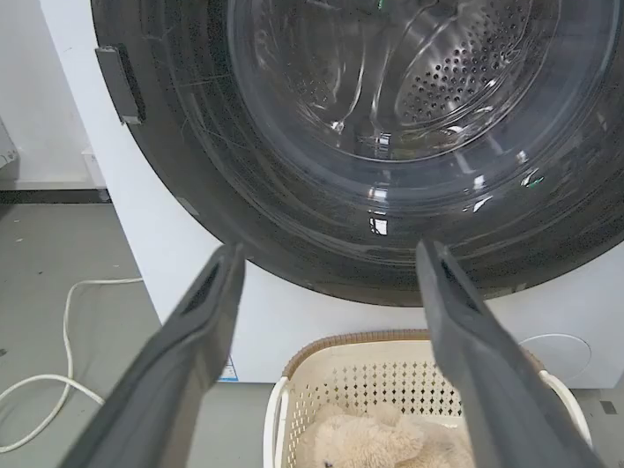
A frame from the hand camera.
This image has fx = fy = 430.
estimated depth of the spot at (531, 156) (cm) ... 38.8
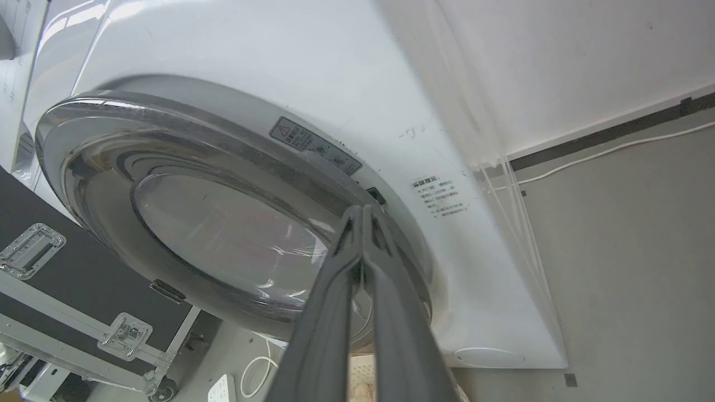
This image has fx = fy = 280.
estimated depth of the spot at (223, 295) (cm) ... 48.4
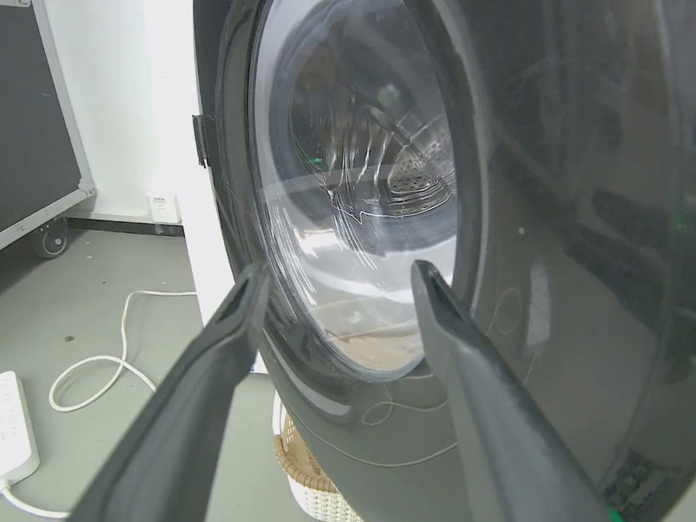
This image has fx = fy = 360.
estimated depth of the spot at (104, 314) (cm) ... 86.5
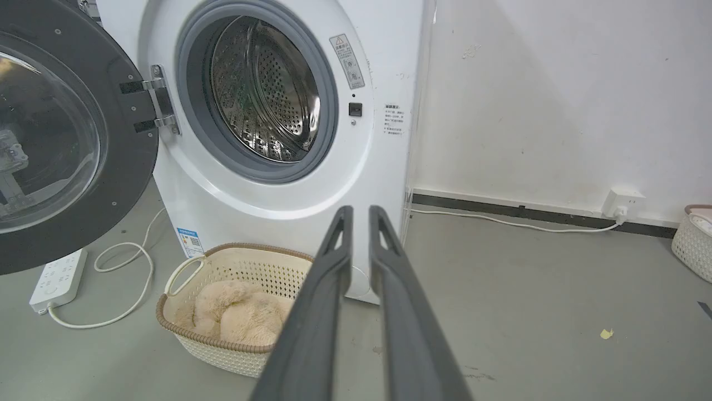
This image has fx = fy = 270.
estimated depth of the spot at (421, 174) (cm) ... 103.7
